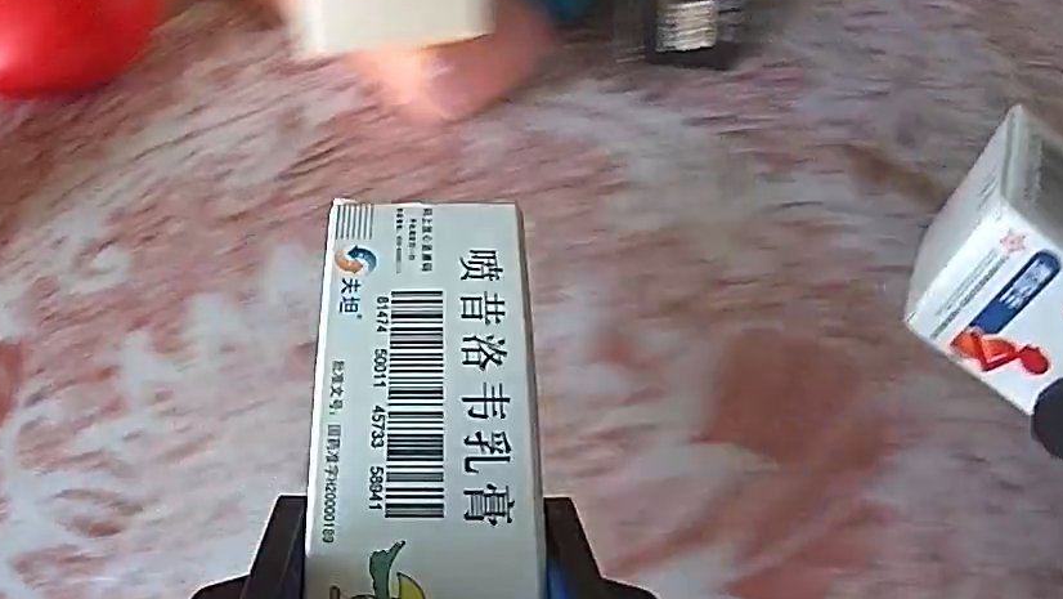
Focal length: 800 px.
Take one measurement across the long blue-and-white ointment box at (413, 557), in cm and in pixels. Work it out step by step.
Physical span ~ 3.2 cm
Endpoints: (305, 557), (543, 557)
Span in pixels = 543 - 305 = 238 px
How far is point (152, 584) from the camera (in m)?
0.154
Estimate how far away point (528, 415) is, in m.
0.112
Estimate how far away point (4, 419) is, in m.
0.174
